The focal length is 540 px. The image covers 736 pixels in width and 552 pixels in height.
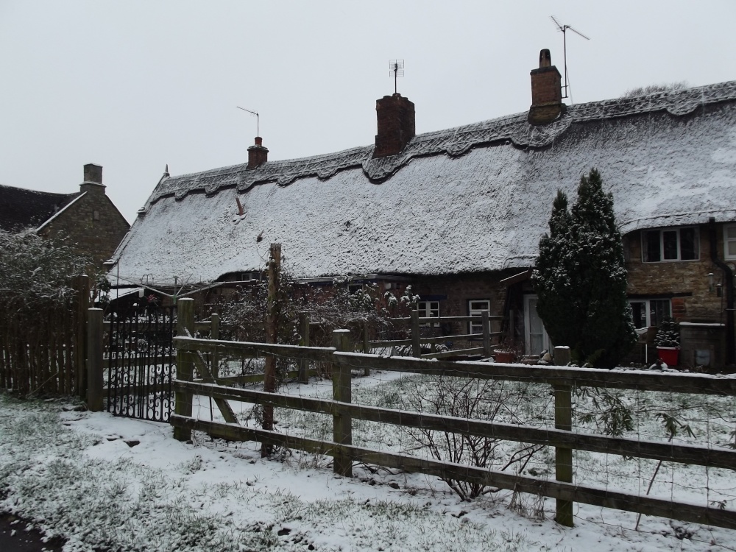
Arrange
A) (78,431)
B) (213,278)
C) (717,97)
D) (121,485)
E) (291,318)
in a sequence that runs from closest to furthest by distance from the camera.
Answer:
(121,485), (78,431), (291,318), (717,97), (213,278)

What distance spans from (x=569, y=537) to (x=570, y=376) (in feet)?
3.66

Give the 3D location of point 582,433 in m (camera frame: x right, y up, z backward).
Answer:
(1.56, -1.15, -3.95)

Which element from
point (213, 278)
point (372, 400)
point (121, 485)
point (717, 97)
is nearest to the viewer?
point (121, 485)

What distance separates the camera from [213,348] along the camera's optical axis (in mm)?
6367

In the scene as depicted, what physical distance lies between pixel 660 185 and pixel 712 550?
13.2 m

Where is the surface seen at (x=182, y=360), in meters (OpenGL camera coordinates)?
(-2.21, -1.00, -6.46)

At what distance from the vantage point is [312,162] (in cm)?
2514

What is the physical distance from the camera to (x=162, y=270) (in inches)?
957

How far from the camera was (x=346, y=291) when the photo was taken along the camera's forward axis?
1416cm

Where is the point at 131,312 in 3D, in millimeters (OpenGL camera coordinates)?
(-3272, -504, -7512)

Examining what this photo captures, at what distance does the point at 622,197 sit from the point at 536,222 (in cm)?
239

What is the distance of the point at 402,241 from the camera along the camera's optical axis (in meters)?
18.0

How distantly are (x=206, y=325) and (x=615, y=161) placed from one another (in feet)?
42.1

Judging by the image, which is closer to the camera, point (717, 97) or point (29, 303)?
point (29, 303)

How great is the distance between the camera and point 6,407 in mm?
7758

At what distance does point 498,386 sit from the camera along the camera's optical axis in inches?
197

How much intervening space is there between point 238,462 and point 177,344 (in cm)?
169

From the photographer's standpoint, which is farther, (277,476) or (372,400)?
(372,400)

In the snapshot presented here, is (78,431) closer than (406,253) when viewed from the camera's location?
Yes

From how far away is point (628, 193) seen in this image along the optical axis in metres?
15.2

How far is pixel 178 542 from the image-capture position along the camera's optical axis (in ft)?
12.9

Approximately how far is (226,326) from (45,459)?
6.17m
